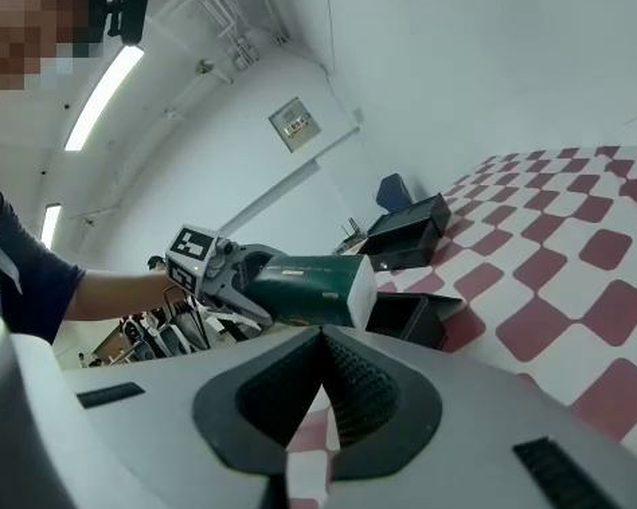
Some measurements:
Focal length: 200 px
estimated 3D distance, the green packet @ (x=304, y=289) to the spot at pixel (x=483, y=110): 0.94 metres.
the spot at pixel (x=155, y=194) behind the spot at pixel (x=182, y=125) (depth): 0.38 metres.
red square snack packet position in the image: Red square snack packet not found.
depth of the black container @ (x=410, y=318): 0.23 metres.
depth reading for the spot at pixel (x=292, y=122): 2.10 metres.
